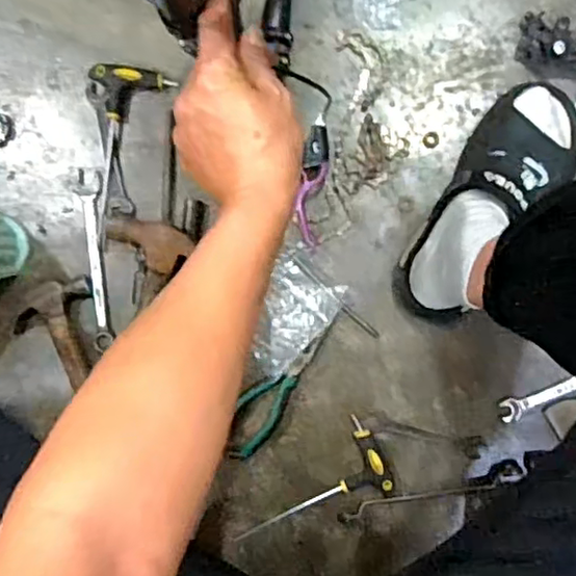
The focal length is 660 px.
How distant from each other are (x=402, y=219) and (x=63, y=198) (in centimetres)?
40.3

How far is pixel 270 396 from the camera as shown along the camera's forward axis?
0.77 meters

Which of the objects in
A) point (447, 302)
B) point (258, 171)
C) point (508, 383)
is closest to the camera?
point (258, 171)

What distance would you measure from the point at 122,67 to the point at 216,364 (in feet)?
1.75

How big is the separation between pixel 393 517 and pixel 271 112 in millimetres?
527

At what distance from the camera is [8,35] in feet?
2.66

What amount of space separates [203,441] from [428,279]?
39.5cm

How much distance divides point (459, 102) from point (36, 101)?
49.6cm

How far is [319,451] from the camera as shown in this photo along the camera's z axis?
0.77 meters

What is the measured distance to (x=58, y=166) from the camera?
0.81 m

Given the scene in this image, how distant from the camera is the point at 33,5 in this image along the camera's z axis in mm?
800

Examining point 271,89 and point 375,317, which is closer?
point 271,89

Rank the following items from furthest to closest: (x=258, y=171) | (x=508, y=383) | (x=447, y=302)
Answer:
(x=508, y=383) → (x=447, y=302) → (x=258, y=171)

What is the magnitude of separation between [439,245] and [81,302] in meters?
0.42

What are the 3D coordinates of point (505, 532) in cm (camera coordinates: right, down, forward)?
(13.3, 14.9, 39.3)

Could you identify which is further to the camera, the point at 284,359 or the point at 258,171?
the point at 284,359

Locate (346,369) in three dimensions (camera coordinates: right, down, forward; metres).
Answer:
(0.069, 0.096, 0.773)

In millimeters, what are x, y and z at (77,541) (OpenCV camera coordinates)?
(-90, 108, 280)

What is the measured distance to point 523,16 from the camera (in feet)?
2.44

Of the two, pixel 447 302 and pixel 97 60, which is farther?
pixel 97 60

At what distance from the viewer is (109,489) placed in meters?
0.30

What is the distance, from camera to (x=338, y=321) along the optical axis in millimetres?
772

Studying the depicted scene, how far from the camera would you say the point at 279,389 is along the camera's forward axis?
0.77 meters
